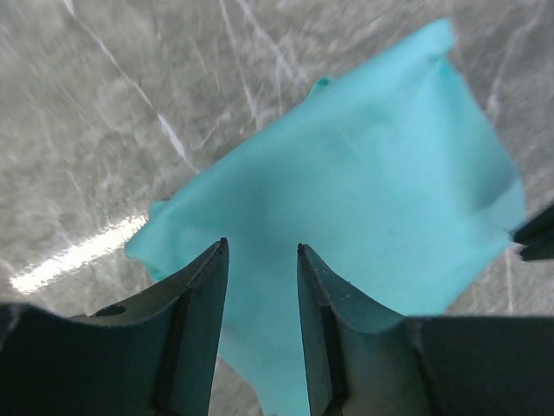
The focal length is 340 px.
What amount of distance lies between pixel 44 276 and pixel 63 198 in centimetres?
4.9

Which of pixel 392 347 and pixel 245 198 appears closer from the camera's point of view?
pixel 392 347

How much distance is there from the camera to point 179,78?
229 millimetres

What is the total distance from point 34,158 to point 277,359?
0.634ft

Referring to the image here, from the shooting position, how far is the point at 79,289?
0.211 m

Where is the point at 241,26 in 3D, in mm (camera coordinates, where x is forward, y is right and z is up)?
(242, -24, 132)

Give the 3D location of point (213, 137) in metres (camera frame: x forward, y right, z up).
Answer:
(0.235, -0.043, 0.051)

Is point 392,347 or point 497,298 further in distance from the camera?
point 497,298

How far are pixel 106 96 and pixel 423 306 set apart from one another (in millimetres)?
257

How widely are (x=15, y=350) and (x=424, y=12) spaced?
347mm

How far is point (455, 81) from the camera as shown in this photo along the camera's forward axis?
236 mm

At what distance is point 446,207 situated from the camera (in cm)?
23.9

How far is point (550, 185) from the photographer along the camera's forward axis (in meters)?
0.326

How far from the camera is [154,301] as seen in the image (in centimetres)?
8.3

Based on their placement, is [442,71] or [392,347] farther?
[442,71]

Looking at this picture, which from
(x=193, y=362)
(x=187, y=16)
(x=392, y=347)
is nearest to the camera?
(x=392, y=347)

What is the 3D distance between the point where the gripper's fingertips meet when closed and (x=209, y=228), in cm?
6.2

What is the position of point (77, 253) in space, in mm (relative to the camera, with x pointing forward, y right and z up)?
(211, -125, -27)

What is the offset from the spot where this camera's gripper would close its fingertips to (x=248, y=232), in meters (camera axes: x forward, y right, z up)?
(0.058, -0.011, 0.004)

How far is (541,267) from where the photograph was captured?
12.68 inches

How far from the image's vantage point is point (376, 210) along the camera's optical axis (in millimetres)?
228

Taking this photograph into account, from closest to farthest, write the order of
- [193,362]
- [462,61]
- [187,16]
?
[193,362] → [187,16] → [462,61]

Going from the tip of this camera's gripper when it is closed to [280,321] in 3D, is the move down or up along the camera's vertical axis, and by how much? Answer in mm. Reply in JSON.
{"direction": "down", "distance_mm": 50}

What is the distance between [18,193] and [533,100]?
430mm

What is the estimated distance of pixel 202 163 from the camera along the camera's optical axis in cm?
23.3

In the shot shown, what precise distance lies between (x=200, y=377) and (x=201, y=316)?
0.018 metres

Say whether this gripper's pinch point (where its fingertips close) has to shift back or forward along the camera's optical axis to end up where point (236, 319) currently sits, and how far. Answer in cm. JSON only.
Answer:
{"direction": "forward", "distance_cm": 5.5}
